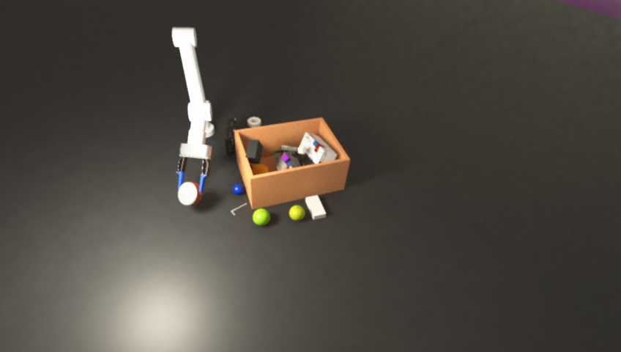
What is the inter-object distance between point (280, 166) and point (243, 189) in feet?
0.609

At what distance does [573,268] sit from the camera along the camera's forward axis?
122.2 centimetres

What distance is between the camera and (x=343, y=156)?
4.365 ft

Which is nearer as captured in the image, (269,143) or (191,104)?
(191,104)

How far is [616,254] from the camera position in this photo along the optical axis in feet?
4.216

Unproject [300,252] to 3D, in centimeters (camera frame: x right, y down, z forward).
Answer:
(-3.5, 27.3, 117.8)

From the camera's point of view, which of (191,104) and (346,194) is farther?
(346,194)

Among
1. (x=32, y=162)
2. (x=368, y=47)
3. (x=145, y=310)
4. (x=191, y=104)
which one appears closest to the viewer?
(x=145, y=310)

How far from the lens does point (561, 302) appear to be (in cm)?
111.7

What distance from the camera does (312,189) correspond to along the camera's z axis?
1.348 m

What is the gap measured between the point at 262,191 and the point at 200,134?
307 millimetres

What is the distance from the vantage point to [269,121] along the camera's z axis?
173.9 cm

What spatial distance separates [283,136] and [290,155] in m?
0.104

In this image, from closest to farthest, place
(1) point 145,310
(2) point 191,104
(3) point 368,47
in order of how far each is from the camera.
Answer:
1. (1) point 145,310
2. (2) point 191,104
3. (3) point 368,47

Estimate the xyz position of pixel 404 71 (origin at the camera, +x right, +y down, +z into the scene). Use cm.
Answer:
(65.3, -72.5, 228.9)

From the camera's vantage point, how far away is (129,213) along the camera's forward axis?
1241mm

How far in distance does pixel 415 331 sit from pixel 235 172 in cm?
92.2

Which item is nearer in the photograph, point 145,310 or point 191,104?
point 145,310

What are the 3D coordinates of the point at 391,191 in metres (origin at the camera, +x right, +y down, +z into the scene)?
(0.353, 0.065, 1.437)

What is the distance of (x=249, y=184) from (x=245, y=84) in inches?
38.02

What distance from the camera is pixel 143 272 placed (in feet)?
3.536

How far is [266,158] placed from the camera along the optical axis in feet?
4.999

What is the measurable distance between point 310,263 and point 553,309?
819mm
